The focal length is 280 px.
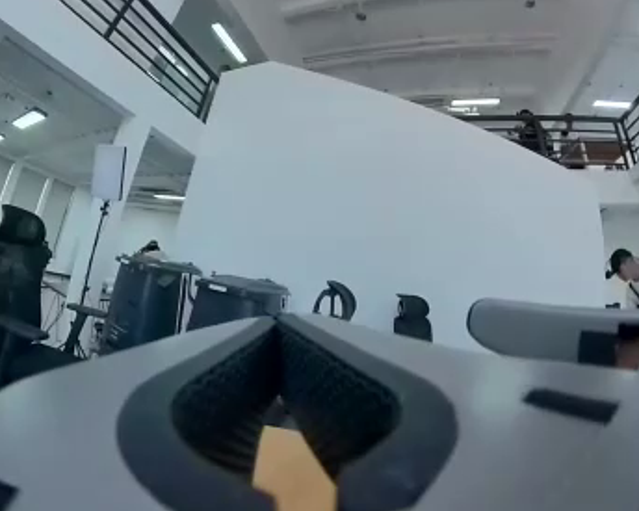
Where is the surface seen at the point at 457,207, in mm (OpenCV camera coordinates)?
(1163, -358, 2263)

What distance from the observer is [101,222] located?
1715 mm

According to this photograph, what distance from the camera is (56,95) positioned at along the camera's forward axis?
6.698 ft

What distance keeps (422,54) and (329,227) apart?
6.116 m

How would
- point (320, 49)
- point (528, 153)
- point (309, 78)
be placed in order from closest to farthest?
point (528, 153), point (309, 78), point (320, 49)

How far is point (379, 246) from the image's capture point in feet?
7.808

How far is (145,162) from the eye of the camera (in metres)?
4.123

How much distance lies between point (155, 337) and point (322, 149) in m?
2.239

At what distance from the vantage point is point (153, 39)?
7.364ft

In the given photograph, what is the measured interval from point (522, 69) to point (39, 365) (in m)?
9.812

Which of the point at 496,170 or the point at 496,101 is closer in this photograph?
the point at 496,170

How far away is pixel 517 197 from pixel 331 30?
18.773ft

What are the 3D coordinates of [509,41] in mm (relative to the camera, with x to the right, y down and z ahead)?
(4683, -4535, 4756)

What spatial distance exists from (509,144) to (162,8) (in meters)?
4.236

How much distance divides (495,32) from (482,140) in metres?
5.438

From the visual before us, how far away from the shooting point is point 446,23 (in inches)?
186.44

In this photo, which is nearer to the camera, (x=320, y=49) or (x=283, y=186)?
(x=283, y=186)

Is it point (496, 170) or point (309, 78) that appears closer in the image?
point (496, 170)

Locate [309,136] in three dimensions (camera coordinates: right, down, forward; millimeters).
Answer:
(-85, -1207, 2695)

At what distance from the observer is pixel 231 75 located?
10.529ft

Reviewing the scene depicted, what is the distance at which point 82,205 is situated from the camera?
5.188 m

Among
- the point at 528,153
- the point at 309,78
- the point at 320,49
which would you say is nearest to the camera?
the point at 528,153

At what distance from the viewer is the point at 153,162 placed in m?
4.095
